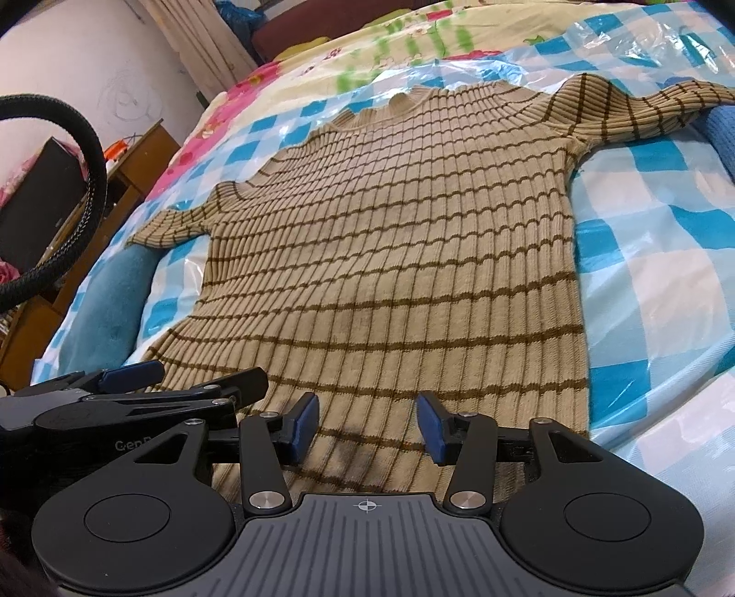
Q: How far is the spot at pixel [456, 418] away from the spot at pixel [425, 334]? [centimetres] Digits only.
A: 9.0
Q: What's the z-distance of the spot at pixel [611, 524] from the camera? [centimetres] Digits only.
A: 4.1
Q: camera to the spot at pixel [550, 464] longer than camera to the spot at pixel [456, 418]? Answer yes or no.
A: no
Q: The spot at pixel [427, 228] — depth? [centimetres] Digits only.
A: 23.5
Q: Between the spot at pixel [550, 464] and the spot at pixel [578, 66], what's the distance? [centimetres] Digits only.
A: 49.7
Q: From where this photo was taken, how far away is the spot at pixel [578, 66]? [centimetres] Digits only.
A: 30.0
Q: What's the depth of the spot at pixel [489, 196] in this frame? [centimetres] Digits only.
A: 23.0
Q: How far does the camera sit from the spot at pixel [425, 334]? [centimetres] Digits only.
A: 18.4
